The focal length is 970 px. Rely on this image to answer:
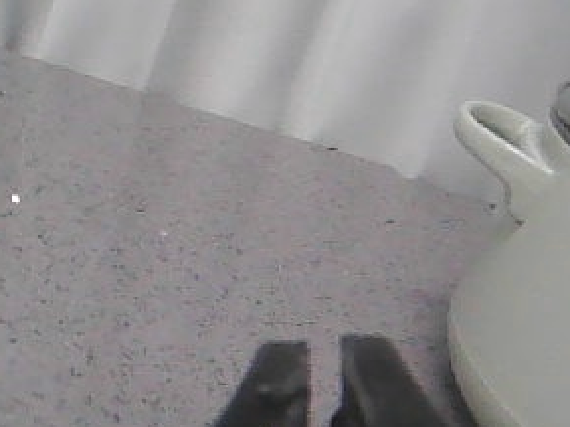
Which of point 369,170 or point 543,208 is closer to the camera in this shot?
point 543,208

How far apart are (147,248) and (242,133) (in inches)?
8.19

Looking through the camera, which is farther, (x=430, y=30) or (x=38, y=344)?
(x=430, y=30)

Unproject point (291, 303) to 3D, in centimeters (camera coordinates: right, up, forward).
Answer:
(0.4, -4.4, 48.3)

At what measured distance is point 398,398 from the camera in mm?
96

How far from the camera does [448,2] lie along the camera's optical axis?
654 millimetres

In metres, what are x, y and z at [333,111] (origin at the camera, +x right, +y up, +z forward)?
(0.034, 0.072, 0.689)

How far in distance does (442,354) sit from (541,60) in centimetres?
26.8

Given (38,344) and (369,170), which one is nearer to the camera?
(38,344)

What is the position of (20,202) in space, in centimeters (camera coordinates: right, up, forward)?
(-13.1, 0.6, 49.0)

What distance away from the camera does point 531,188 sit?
386mm

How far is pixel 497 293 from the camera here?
0.403 meters

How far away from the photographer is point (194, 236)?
1.699 feet

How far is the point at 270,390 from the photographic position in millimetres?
98

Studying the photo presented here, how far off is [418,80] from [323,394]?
32.2 centimetres

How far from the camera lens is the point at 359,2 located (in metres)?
0.663

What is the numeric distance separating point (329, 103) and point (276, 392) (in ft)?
1.962

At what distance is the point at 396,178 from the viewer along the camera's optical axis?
0.694m

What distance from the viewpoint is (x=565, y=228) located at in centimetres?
36.6

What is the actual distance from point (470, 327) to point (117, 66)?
1.180 feet

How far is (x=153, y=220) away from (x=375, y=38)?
0.233m
